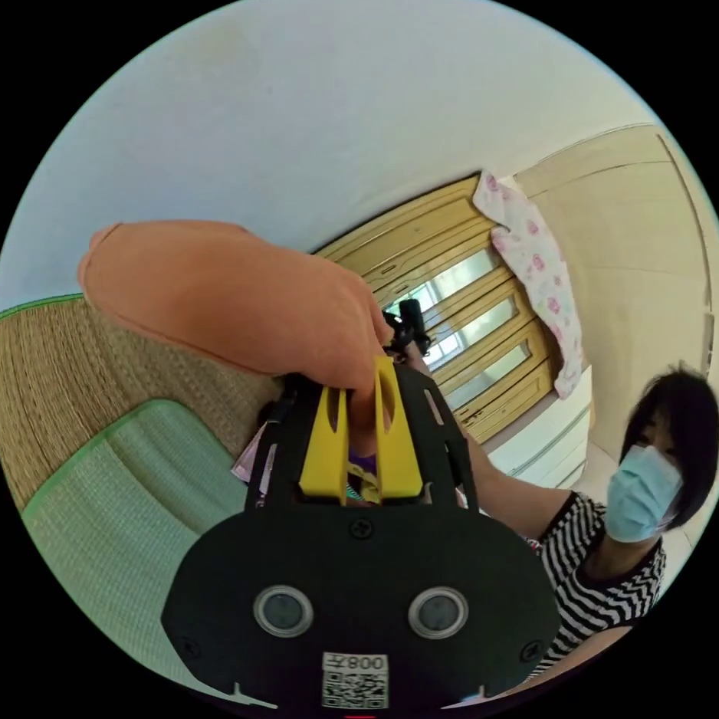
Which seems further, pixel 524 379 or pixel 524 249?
pixel 524 379

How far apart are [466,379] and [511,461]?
1160 millimetres

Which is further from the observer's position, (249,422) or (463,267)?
(463,267)

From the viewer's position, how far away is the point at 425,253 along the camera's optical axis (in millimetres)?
1350

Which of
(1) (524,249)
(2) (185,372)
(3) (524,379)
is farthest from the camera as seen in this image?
(3) (524,379)

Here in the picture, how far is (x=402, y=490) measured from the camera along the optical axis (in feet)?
0.20

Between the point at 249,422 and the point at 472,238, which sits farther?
the point at 472,238

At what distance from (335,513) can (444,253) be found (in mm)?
1646

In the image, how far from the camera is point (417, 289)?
4.669 ft

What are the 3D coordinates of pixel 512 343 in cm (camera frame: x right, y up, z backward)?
(132.8, 15.2, -159.0)

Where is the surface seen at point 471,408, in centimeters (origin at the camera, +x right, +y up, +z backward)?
(99.4, -43.4, -173.3)

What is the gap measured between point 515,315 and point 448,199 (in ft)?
3.57

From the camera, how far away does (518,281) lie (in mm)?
1430

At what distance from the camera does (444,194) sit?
1.25 m

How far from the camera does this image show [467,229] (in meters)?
1.31

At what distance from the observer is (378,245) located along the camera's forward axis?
1332mm

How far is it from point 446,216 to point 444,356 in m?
1.07

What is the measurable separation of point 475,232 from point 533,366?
52.02 inches

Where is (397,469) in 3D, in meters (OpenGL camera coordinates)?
(0.013, -0.037, -0.067)

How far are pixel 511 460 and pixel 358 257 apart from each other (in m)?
2.39

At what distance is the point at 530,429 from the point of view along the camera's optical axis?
1700 millimetres

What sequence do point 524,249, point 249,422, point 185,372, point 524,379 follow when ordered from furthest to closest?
point 524,379, point 524,249, point 249,422, point 185,372

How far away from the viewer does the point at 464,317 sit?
5.006ft
